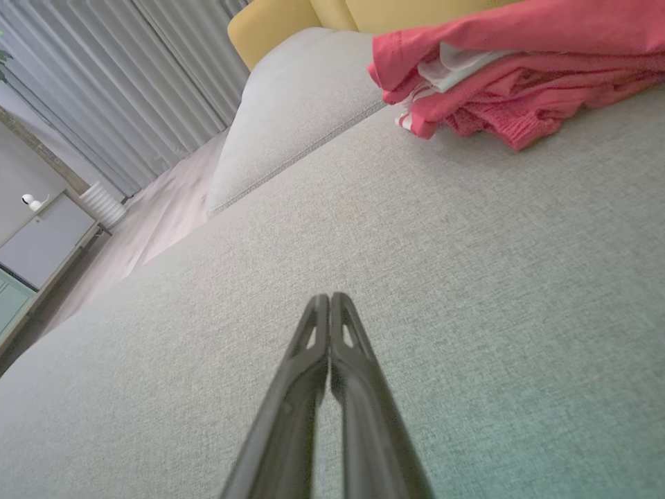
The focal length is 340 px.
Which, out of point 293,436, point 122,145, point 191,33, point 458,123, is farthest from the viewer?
point 122,145

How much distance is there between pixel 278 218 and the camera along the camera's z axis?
324 millimetres

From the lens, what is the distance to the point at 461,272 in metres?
0.181

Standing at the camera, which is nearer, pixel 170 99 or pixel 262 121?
pixel 262 121

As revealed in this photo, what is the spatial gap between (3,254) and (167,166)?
80.26 inches

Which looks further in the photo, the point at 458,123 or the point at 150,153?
the point at 150,153

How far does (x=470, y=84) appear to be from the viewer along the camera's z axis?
215mm

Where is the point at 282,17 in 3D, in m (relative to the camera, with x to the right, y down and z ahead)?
(-0.342, -1.591, 2.438)

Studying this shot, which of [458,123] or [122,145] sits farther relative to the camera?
[122,145]

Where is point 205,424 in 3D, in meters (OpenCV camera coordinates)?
(-0.077, 0.105, 0.195)

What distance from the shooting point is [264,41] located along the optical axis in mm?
2518

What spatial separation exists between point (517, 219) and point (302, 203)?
7.40 inches

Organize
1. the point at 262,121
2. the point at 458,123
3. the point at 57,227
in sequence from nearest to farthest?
the point at 458,123 → the point at 262,121 → the point at 57,227

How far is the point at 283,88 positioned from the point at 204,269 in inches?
30.20

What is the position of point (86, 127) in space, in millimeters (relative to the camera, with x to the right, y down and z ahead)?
(-2504, -1238, 3461)

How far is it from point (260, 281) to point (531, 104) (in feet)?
0.707

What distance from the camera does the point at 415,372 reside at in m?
0.158

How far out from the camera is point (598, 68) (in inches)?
7.92

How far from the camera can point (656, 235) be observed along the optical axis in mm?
147

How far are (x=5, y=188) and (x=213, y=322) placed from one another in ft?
10.795

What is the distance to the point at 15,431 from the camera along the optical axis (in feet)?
1.046

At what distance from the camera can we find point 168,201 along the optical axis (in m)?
2.605

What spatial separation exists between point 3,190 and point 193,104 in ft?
5.849
